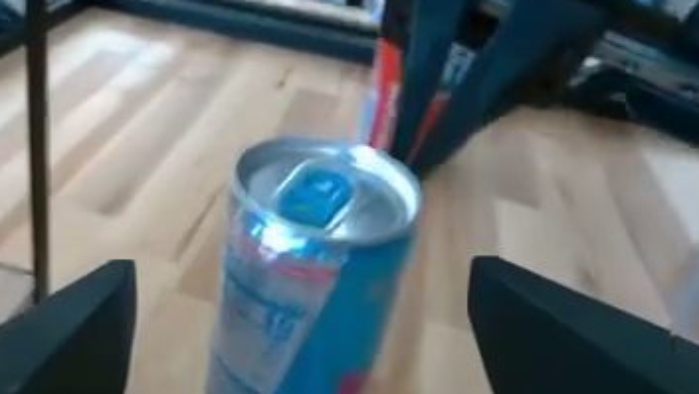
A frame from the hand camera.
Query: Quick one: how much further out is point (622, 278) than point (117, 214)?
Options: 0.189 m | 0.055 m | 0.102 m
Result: 0.055 m
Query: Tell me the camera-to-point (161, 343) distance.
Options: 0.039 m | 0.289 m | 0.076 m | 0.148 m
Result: 0.289 m
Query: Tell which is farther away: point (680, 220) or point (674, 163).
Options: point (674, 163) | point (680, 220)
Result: point (674, 163)
